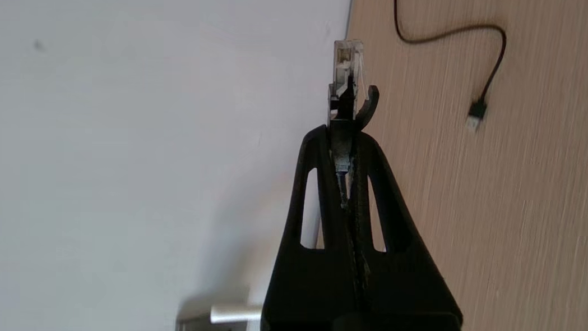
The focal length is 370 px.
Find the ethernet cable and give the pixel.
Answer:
(346, 69)

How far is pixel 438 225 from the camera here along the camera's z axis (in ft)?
1.22

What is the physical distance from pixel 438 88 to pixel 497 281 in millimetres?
195

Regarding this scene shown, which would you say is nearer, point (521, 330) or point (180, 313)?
point (521, 330)

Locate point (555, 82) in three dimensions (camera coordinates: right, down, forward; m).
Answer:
(0.222, -0.071, 0.303)

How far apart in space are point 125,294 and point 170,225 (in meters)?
0.07

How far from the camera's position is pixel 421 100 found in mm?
393

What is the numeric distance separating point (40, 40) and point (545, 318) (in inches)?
18.17

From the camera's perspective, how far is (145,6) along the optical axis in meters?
0.33

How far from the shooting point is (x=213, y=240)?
401 mm

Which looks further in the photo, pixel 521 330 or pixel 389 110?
pixel 389 110

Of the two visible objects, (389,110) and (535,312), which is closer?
(535,312)

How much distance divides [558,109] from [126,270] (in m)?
0.41

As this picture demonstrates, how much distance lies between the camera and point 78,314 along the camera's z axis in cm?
32.6

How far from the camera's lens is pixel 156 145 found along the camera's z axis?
1.140 ft

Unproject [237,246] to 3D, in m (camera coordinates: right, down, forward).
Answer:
(-0.065, 0.091, 0.421)

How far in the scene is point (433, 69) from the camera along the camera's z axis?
0.39 meters

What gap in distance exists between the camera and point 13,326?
0.30 meters
